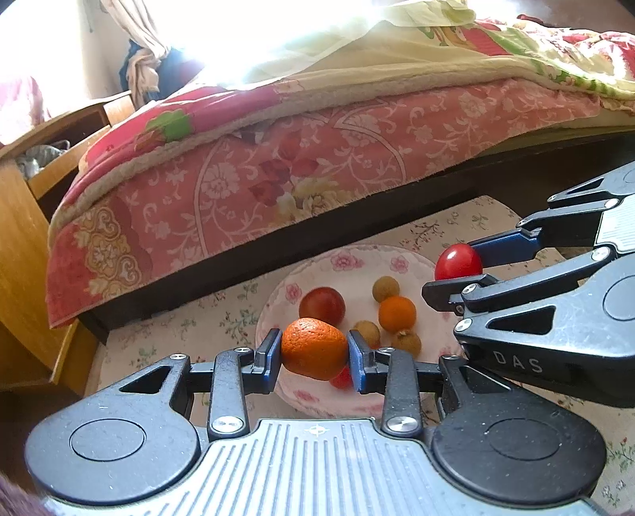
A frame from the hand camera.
> Looking at this photo, what's the depth of pixel (196, 499)?
37 mm
> Looking at this photo, what's the depth of pixel (378, 96)?
297 mm
> Looking at this photo, what's the depth of pixel (350, 52)?
297 mm
> Looking at this photo, what's the depth of pixel (387, 247)?
297 mm
